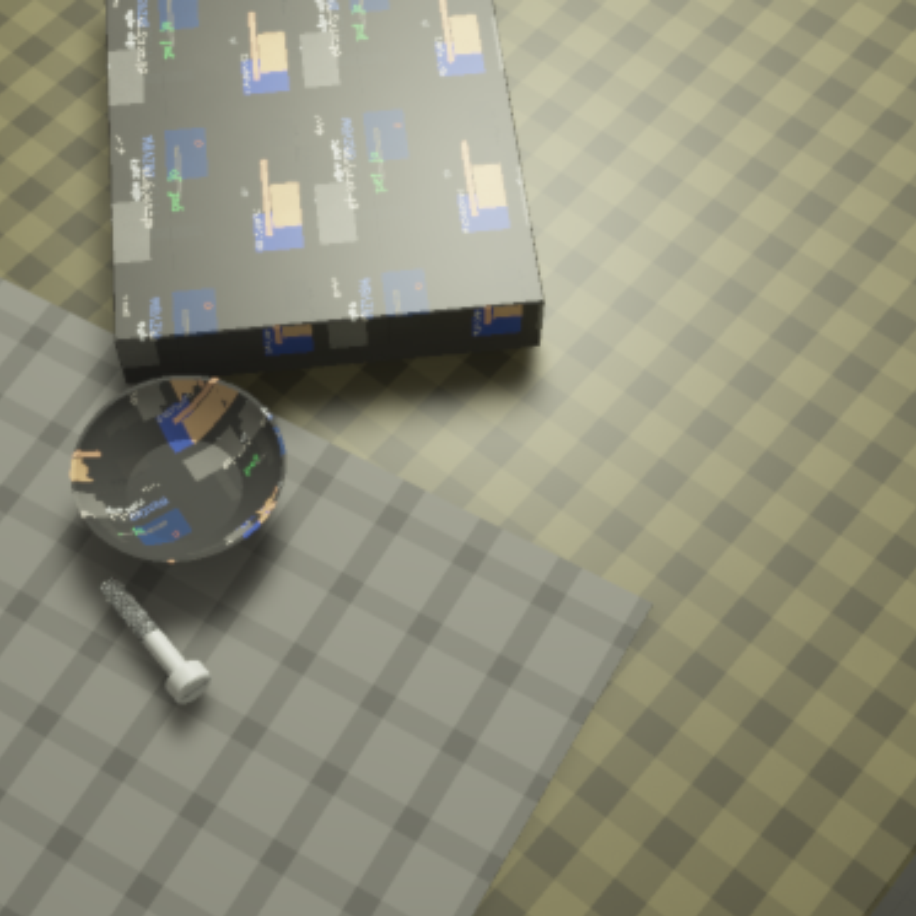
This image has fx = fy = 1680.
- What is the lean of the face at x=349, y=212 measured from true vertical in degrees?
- 90 deg
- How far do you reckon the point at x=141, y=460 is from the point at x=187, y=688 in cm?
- 10.2cm
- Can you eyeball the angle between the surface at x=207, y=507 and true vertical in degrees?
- 90 deg
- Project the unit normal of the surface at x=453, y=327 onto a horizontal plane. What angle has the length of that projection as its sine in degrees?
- 90 deg
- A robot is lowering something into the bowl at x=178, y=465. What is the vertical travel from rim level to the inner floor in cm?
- 1.8cm
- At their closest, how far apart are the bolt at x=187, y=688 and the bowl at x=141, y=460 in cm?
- 1.1cm
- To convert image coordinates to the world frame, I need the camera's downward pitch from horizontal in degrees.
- 59 deg
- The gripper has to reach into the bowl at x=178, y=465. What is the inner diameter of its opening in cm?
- 7.7cm
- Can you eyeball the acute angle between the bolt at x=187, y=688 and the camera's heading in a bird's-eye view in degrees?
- 42 deg
